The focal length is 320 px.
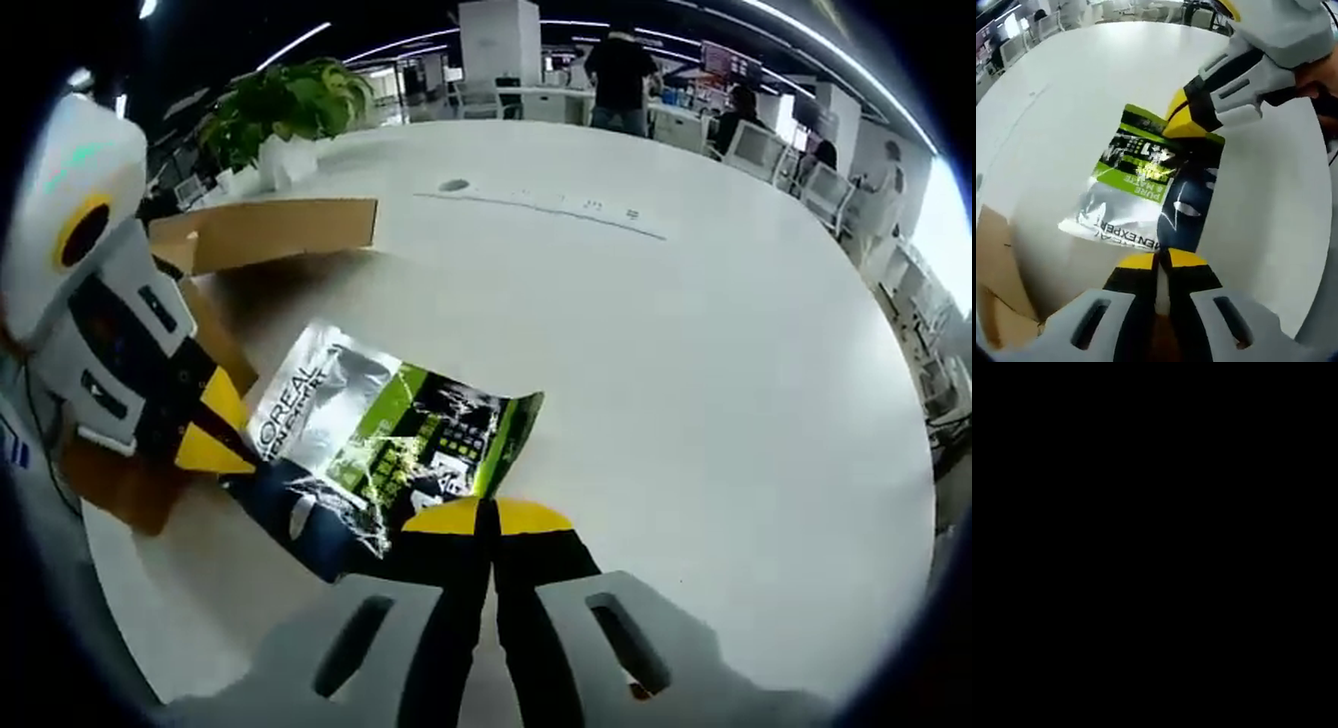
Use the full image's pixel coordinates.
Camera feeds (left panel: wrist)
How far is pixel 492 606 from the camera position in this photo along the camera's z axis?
9.9cm

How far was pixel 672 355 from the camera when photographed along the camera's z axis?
0.167 metres

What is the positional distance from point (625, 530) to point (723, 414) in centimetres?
8.8

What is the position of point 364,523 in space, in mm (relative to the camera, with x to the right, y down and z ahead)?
(-54, 73, 120)

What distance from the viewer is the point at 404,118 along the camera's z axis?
165.03 inches

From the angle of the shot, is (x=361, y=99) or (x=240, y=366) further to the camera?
(x=361, y=99)

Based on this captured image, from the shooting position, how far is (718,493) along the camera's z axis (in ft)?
0.369

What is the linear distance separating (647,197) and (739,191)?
0.283m

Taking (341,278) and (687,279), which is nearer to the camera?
(687,279)

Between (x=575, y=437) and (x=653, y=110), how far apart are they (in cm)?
292.9

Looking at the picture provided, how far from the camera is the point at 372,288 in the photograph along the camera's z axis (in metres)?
0.226

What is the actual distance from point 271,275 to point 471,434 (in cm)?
27.0

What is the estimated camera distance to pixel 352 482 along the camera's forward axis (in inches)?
5.21

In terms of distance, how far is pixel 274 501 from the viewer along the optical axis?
124mm

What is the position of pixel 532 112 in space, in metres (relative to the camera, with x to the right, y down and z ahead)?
(0.407, -2.215, 2.238)

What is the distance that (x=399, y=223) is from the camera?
11.61 inches

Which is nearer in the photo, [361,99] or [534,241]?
[534,241]
